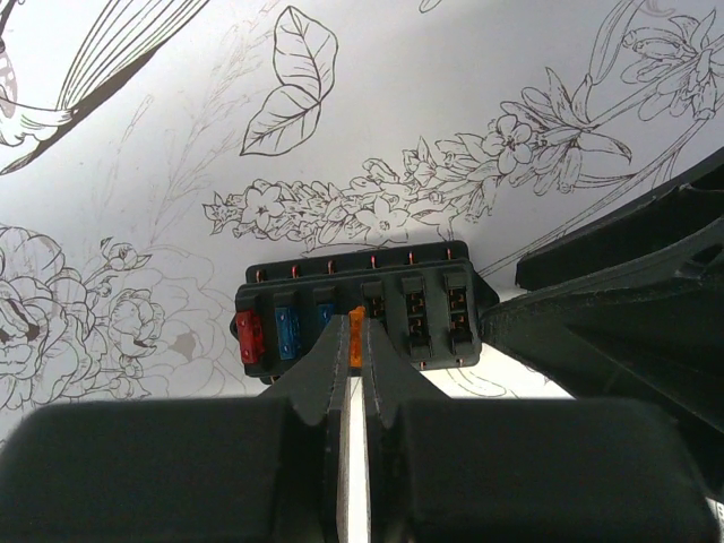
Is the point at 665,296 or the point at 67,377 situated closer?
the point at 665,296

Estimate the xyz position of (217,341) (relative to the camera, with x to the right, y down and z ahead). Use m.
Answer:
(-0.066, 0.031, 0.202)

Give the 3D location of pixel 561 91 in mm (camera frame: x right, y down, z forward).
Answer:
(81, -74, 179)

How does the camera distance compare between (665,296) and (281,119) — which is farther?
(281,119)

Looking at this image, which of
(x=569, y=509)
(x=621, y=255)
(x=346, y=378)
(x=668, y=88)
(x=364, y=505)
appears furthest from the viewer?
(x=364, y=505)

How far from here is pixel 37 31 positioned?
0.200 m

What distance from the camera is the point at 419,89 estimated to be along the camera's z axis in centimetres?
18.5

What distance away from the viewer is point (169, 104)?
0.197 metres

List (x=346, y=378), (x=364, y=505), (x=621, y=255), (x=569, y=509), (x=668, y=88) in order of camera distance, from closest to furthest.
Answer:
(x=569, y=509) < (x=346, y=378) < (x=621, y=255) < (x=668, y=88) < (x=364, y=505)

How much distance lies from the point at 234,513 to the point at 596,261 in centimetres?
15.8

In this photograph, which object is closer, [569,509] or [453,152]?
[569,509]

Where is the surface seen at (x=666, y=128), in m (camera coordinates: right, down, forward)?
(0.122, -0.058, 0.176)

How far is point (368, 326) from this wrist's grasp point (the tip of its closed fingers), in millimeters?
20

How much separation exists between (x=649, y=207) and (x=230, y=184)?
16.0 centimetres

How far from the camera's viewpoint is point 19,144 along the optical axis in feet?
0.673

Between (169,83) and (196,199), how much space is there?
0.053 metres

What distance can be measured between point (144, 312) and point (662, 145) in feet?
0.770

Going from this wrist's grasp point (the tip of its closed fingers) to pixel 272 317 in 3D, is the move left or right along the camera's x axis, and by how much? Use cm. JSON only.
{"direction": "left", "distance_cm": 2.9}

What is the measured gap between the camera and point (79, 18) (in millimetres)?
198

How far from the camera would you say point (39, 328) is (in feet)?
0.692

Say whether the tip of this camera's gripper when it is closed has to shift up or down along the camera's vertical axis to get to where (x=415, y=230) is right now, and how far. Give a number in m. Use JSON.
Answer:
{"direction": "up", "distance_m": 0.036}

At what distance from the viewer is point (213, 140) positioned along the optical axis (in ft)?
0.642

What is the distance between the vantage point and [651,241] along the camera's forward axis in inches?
5.53

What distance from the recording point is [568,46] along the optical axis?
178 millimetres

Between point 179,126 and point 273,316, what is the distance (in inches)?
3.87

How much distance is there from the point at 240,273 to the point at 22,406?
13.1 cm

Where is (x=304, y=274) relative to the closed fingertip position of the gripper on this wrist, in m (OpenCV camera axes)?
(-0.017, -0.017, 0.032)
